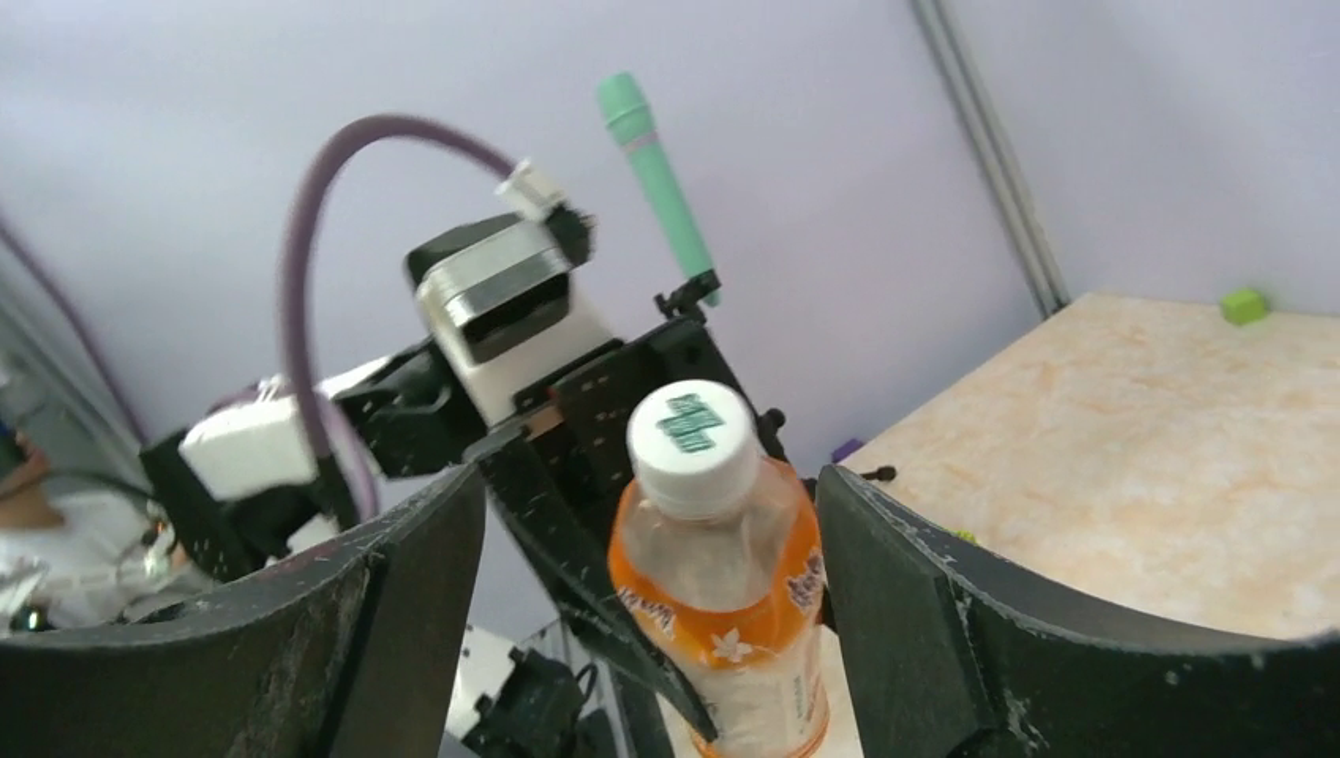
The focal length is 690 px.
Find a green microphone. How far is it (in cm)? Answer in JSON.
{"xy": [626, 109], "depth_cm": 62.5}
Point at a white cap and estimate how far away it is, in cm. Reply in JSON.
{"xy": [696, 450], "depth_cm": 15.7}
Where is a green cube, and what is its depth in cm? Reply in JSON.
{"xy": [1244, 307], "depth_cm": 65.6}
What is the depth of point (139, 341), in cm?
70.4
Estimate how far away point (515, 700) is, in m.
0.512
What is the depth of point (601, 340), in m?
0.265
